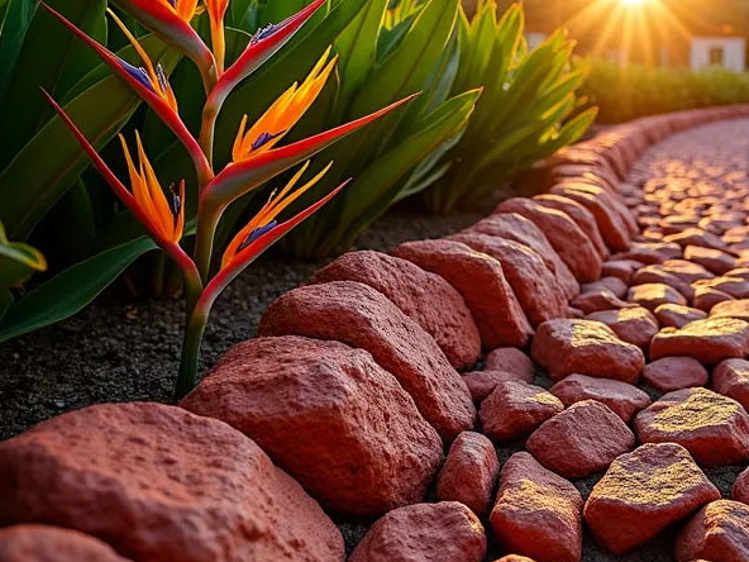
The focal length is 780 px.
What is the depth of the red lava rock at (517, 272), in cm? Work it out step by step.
Edge pixels: (467, 230), (551, 318)
Real size ≈ 23.5 cm
Apparent size = √((551 − 467)² + (318 − 230)²) = 122 px
Distance from the camera = focal length × real size ÷ apparent size = 780 × 23.5 ÷ 122 = 150.2 cm
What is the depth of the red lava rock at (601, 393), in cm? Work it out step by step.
Edge pixels: (555, 382), (643, 409)
Real size ≈ 14.2 cm
Apparent size = √((643 − 555)² + (409 − 382)²) = 92 px
Distance from the camera = focal length × real size ÷ apparent size = 780 × 14.2 ÷ 92 = 120.4 cm
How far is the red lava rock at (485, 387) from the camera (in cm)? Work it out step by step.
Edge pixels: (472, 401), (514, 375)
Real size ≈ 7.7 cm
Apparent size = √((514 − 472)² + (401 − 375)²) = 49 px
Distance from the camera = focal length × real size ÷ apparent size = 780 × 7.7 ÷ 49 = 122.6 cm
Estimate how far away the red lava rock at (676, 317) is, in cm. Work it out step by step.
Edge pixels: (653, 313), (706, 317)
Real size ≈ 10.9 cm
Apparent size = √((706 − 653)² + (317 − 313)²) = 53 px
Distance from the camera = focal length × real size ÷ apparent size = 780 × 10.9 ÷ 53 = 160.4 cm
